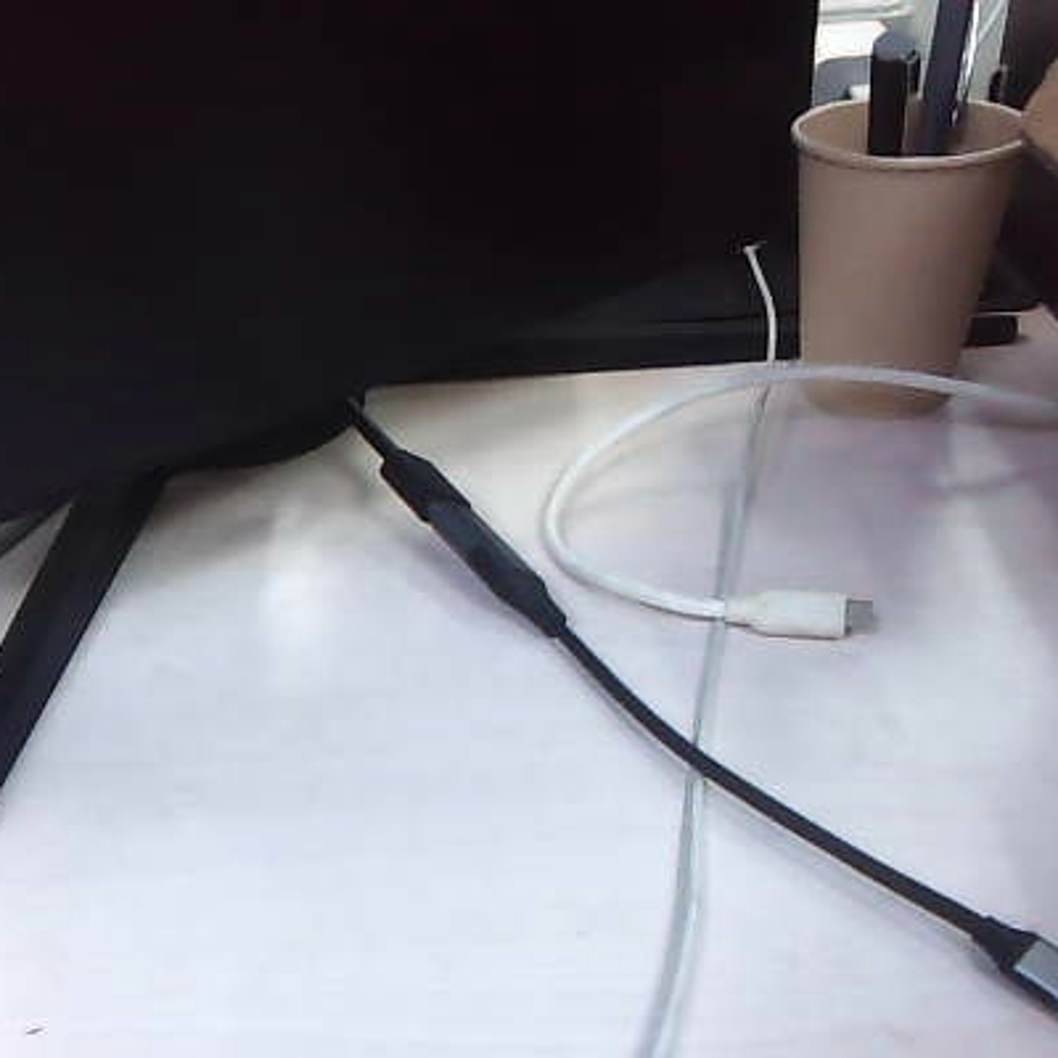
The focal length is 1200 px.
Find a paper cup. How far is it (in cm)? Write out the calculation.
Pixel: (892, 242)
Edge pixels: (800, 238), (995, 238)
Size in the image = 995 - 800 = 195 px
Physical size ≈ 6.2 cm
Depth = focal length × physical size / size in the image = 1200 × 6.2 / 195 = 38.2 cm
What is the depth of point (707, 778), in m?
0.292
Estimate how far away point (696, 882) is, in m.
0.268
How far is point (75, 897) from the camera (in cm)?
27.9
